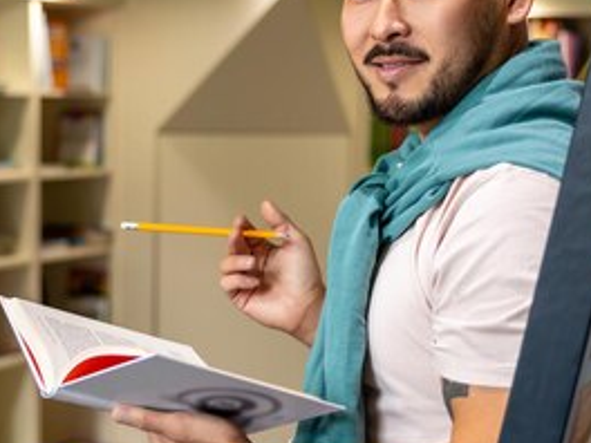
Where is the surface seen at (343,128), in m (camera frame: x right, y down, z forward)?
(0.21, -0.41, 6.55)

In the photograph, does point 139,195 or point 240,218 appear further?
point 139,195

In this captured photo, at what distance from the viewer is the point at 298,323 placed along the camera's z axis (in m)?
1.62

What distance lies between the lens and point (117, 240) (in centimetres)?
655

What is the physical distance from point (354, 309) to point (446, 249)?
0.45 ft

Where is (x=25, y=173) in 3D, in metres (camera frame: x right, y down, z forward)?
(-1.08, -0.19, 5.90)

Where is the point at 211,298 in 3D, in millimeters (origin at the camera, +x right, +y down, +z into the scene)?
(-374, 344, 6538)

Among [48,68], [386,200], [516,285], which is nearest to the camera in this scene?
[516,285]

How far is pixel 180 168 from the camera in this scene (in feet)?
21.2

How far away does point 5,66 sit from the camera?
19.6ft

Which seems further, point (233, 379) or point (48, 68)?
point (48, 68)

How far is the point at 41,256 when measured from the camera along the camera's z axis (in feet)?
19.9

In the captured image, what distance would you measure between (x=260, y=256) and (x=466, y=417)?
516 mm

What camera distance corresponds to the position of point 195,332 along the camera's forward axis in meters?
6.56

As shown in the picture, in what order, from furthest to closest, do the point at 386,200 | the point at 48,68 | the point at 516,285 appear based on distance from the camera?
the point at 48,68 → the point at 386,200 → the point at 516,285

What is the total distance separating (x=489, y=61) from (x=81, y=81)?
516 centimetres

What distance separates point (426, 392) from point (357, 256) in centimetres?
14

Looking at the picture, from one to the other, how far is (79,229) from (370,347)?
524 cm

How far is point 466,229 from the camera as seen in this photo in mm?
1194

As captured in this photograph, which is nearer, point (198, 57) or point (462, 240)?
point (462, 240)

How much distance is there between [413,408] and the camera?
4.34ft

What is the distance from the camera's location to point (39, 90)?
5.94 m

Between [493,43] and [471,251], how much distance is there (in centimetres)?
25
